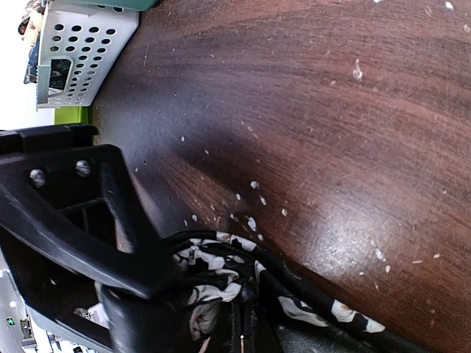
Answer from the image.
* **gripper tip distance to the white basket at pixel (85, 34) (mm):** 228
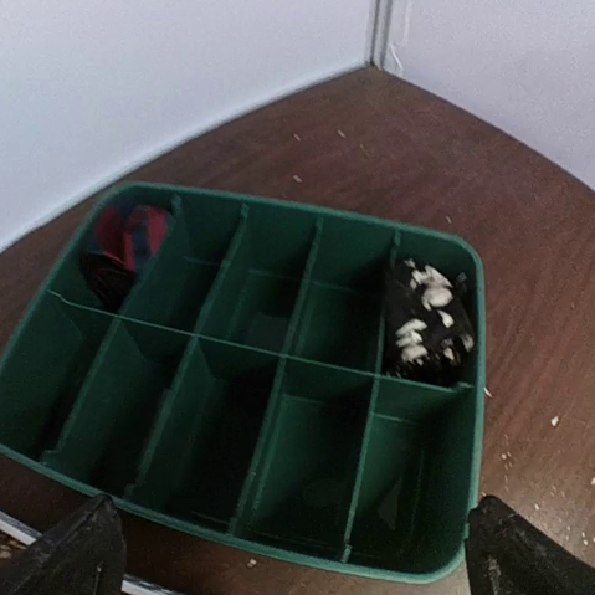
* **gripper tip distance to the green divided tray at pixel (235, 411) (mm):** 220
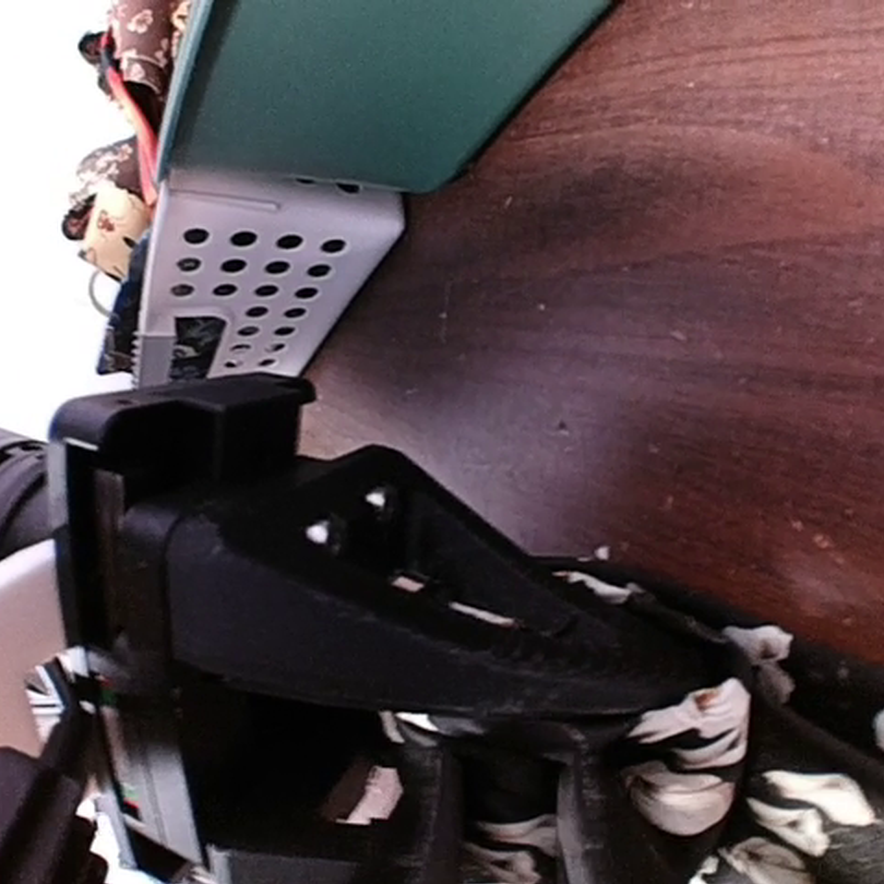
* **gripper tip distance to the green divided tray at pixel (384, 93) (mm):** 143
